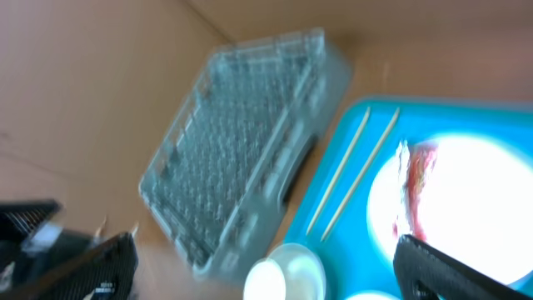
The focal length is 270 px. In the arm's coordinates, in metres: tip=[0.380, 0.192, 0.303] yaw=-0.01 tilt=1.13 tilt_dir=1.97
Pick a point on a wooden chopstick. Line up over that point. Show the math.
Wooden chopstick: at (396, 113)
Spot straight below the gripper: (446, 294)
Gap right in the picture: about 0.004 m
Gap up in the picture: about 0.258 m
Picture right, in the arm's axes = (cos(yaw), sin(yaw)) = (cos(-0.01), sin(-0.01)) = (1.000, -0.010)
Picture up, in the arm's axes = (-sin(yaw), cos(yaw)) = (0.010, 1.000)
Move = gap right * picture right + gap up * picture up = 0.004 * (1.000, -0.010) + 0.258 * (0.010, 1.000) = (0.007, 0.258) m
Target = tip + move = (0.380, 0.192) + (0.007, 0.258) = (0.387, 0.450) m
Length of the move = sqrt(0.007^2 + 0.258^2) = 0.258 m
Lined up to begin with (within 0.02 m)? 0.258 >= 0.02, so no
